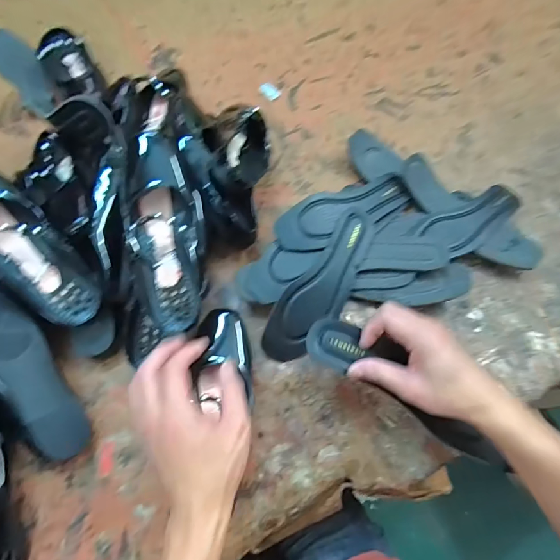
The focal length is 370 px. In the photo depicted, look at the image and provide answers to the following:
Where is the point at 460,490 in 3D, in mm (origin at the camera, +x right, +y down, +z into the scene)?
(537, 627, 1087)

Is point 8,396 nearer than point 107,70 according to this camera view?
Yes

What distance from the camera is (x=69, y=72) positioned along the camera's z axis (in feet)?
2.34

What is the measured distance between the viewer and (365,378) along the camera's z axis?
36.5 cm

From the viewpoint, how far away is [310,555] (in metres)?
0.49

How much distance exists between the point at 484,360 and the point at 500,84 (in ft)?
1.87

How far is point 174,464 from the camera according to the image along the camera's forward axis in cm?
29.7

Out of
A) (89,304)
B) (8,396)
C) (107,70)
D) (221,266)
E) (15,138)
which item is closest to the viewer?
(8,396)

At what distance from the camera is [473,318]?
50.9 cm

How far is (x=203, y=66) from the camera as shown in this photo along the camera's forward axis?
0.70 meters

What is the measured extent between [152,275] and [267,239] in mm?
181

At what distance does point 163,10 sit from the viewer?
77.0 cm

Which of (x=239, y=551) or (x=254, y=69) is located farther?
(x=254, y=69)

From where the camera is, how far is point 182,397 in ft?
1.02

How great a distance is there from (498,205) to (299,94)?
394 mm

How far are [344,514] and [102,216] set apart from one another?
521 millimetres

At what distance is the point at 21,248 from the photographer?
1.488 ft

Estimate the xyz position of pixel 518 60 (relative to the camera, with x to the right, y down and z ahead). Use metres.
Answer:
(0.491, -0.452, 0.752)

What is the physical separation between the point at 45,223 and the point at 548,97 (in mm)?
875

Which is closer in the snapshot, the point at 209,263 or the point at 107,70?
the point at 209,263

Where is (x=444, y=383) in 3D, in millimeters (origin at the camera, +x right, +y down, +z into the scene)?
(148, 93, 328)

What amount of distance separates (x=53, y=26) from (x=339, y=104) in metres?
0.61

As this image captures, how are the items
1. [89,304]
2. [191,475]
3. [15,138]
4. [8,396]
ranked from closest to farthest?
[191,475] → [8,396] → [89,304] → [15,138]
